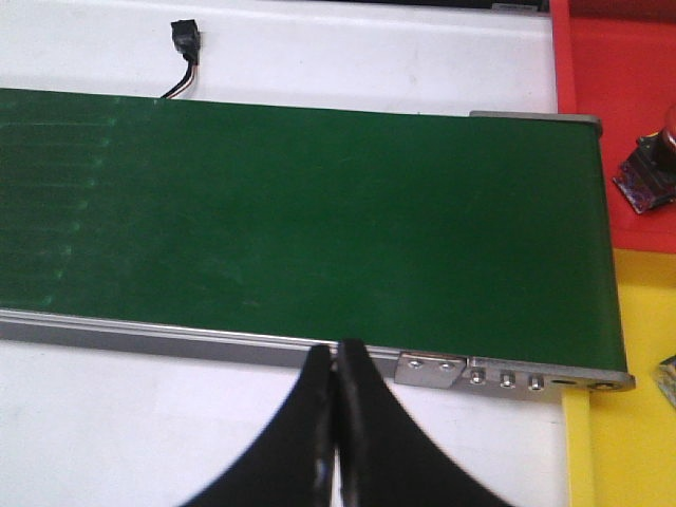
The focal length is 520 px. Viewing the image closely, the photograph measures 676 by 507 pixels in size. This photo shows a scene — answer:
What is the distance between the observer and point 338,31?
0.451 meters

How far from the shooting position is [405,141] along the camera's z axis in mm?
315

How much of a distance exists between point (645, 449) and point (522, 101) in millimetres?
255

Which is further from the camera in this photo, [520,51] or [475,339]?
[520,51]

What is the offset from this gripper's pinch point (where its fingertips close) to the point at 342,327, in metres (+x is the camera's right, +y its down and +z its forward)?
(0.001, 0.013, 0.151)

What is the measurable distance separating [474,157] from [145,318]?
0.206 meters

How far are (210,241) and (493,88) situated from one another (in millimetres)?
263

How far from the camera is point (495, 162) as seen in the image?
306mm

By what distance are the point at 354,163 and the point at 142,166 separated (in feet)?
0.419

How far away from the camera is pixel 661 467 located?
294 mm

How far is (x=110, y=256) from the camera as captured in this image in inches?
11.41

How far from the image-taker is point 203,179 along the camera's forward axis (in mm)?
309

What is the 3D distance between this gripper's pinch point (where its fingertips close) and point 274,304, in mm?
162

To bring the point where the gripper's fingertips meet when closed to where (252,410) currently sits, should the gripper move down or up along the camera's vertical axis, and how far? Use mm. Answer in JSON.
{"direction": "down", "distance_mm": 72}

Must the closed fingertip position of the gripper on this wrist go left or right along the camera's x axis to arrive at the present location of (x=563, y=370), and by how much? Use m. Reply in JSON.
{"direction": "right", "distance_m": 0.107}

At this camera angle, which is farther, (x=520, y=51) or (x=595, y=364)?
(x=520, y=51)

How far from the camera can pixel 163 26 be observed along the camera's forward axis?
460 mm

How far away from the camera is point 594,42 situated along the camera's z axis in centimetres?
43.0

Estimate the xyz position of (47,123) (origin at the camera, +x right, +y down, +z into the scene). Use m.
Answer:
(-0.181, -0.074, 0.330)

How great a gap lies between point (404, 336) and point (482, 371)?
0.136 feet

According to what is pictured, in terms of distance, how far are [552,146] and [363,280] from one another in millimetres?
140

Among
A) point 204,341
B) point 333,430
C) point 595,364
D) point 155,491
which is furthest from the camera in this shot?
point 155,491

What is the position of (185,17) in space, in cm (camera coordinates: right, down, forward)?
(-13.2, -19.8, 46.4)

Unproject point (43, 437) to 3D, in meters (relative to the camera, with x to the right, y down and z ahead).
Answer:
(-0.176, 0.119, 0.318)

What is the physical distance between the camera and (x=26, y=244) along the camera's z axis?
0.295 m

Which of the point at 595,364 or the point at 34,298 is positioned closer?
the point at 595,364

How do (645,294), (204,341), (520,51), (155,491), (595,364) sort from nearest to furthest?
(595,364), (204,341), (155,491), (645,294), (520,51)
